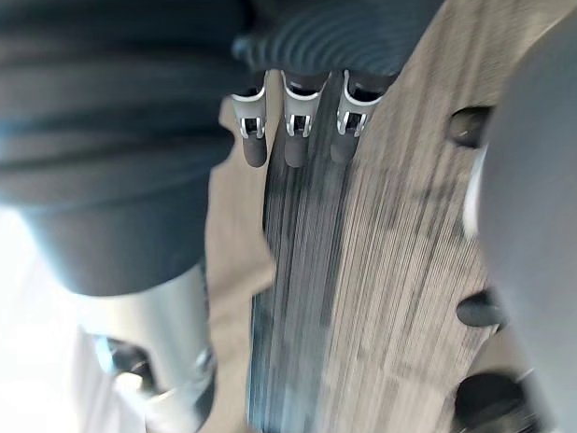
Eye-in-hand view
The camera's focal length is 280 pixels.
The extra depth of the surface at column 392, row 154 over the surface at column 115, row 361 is 19.4in.
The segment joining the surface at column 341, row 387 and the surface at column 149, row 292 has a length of 34.3in.
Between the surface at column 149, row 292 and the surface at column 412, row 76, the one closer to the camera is the surface at column 149, row 292.
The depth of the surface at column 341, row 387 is 30.9in.
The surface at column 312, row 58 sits 2.7in from the camera.
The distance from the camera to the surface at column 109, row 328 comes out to 3.0in.
